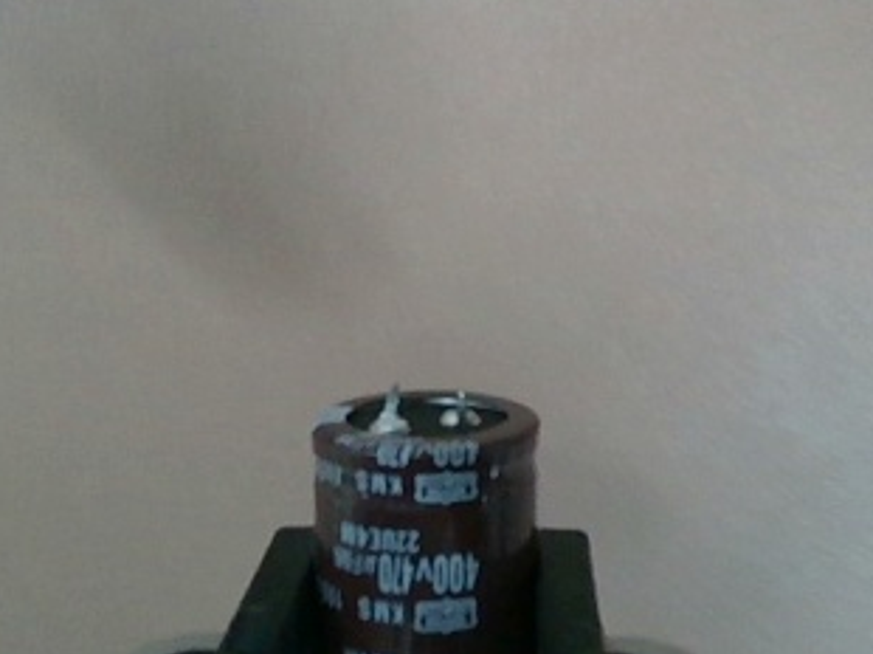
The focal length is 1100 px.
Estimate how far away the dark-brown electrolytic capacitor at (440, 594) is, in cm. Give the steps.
True size ≈ 2.7 cm
Opposite edges: (322, 594), (533, 594)
Size in pixels = 533 - 322 = 211 px
Depth = focal length * true size / size in pixels = 1100 * 2.7 / 211 = 14.1 cm
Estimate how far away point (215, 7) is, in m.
0.234
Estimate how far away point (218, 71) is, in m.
0.237
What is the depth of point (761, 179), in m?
0.243
